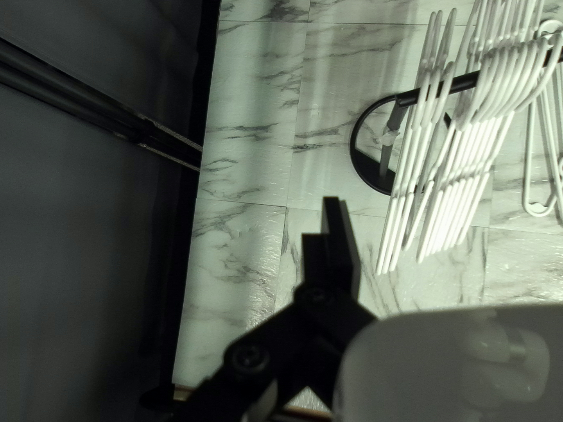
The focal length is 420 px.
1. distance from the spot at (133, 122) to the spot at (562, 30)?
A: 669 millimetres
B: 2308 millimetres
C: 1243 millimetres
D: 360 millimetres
A
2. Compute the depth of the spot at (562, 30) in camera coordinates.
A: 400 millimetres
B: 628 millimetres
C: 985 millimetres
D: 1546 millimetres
B
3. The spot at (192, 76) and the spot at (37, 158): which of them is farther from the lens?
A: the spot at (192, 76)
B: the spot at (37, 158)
A
